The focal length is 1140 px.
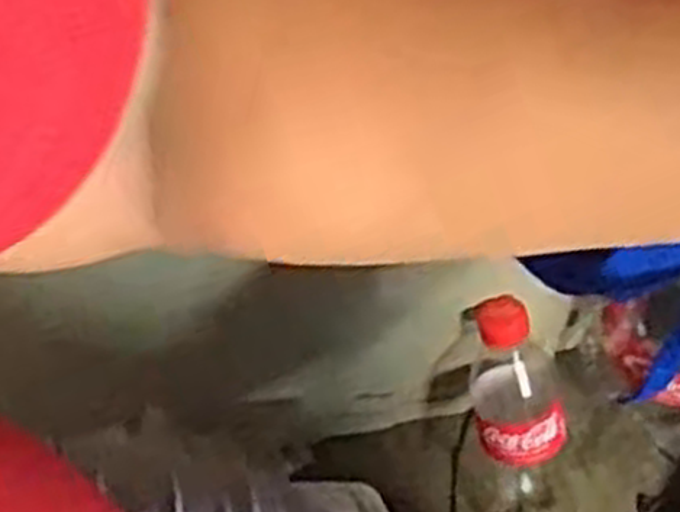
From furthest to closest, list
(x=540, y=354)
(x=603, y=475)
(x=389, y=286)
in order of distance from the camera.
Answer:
(x=603, y=475) → (x=540, y=354) → (x=389, y=286)

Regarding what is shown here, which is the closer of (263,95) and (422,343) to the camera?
(263,95)

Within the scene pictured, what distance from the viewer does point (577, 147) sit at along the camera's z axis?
0.236 metres

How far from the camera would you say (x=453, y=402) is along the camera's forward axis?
29.97 inches

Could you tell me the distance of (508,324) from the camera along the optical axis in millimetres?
636

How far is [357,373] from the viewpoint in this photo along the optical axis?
712 millimetres

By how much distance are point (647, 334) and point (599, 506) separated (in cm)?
19.3

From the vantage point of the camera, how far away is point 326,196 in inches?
10.01

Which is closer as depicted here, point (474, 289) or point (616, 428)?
point (474, 289)

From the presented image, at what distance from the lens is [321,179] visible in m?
0.249

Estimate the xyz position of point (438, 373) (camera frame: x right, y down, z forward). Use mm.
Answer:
(63, 75, 724)

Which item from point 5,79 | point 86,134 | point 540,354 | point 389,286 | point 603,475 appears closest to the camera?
point 5,79

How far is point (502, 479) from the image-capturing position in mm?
759

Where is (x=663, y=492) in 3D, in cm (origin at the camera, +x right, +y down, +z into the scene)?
(21.9, 16.0, 75.8)

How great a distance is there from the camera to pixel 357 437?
2.583ft

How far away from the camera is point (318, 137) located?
0.790ft

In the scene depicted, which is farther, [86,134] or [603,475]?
[603,475]

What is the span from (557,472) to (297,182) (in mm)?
578

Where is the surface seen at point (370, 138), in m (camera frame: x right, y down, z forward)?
(0.006, -0.025, 0.240)

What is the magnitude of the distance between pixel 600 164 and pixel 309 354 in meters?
0.461

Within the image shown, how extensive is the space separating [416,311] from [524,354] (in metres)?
0.086

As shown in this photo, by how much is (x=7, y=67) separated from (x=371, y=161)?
3.10 inches

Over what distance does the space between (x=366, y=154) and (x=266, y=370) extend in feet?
1.521
